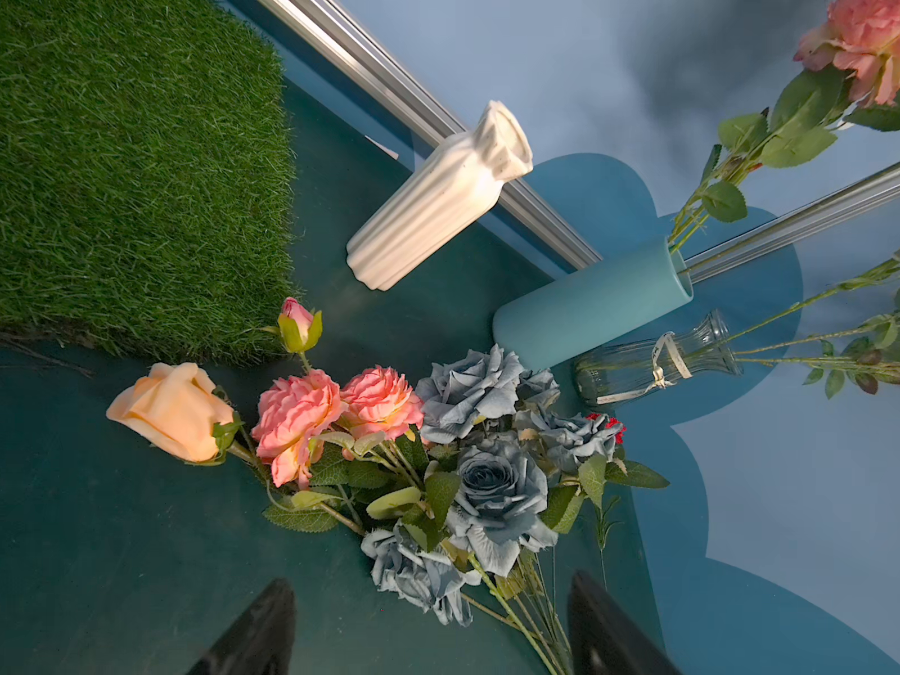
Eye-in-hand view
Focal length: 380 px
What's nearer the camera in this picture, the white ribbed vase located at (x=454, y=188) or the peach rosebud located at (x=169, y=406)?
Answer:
the peach rosebud
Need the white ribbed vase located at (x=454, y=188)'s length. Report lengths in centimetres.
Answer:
17.5 centimetres
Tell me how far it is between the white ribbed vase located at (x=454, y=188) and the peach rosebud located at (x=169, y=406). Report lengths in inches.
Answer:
8.6 inches
